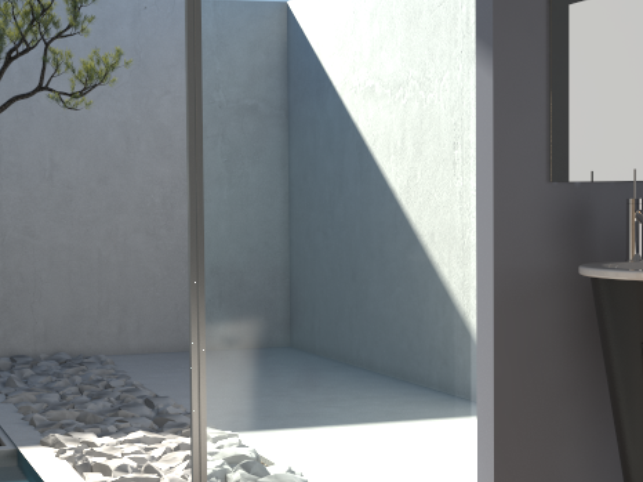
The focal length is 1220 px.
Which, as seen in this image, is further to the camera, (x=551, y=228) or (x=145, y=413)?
(x=145, y=413)

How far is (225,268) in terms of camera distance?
348 centimetres

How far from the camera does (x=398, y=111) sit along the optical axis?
3672 millimetres

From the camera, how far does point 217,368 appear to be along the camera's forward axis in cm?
348

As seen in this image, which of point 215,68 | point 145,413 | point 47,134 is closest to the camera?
point 215,68

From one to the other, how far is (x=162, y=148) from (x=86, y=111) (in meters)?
0.66

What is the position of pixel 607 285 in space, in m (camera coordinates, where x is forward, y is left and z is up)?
(3.36, -0.75, -0.12)

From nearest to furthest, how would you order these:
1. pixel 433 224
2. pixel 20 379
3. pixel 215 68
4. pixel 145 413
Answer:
pixel 215 68
pixel 433 224
pixel 145 413
pixel 20 379

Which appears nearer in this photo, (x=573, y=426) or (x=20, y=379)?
(x=573, y=426)

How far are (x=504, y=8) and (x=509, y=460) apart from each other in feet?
4.37

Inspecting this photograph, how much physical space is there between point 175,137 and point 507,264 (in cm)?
606

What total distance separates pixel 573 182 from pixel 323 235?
0.78m

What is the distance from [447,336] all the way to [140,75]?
6050 mm

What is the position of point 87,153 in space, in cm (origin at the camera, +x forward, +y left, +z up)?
(919, 178, 67)

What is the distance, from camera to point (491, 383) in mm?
3699

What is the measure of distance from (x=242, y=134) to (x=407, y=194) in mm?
547

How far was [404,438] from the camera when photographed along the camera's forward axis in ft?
12.2

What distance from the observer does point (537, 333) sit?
147 inches

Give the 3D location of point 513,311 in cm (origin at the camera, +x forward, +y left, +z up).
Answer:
(371, -56, -21)

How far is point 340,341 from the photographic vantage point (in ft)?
11.9

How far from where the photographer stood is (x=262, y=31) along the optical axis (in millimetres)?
3504

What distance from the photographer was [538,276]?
374cm
